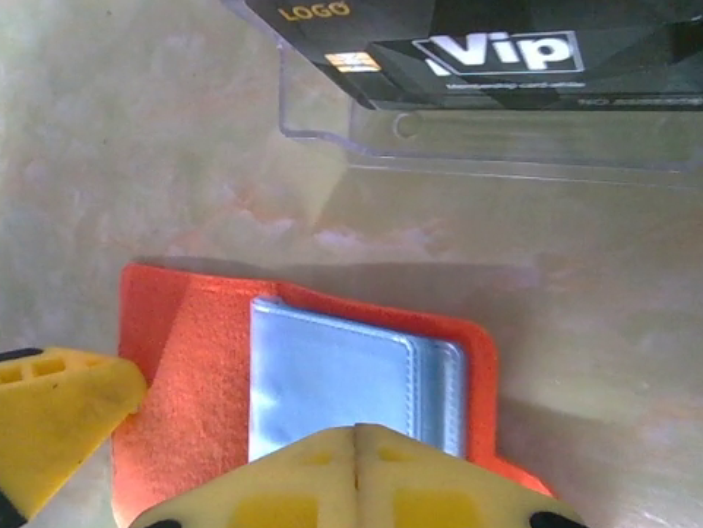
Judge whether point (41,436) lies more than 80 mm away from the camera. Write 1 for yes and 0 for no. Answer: 1
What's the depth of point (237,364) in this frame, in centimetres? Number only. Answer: 18.0
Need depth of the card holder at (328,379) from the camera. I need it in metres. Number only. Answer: 0.152
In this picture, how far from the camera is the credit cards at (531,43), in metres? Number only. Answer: 0.101
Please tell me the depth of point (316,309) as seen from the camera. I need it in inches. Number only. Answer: 6.4
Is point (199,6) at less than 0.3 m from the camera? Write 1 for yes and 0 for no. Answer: 1
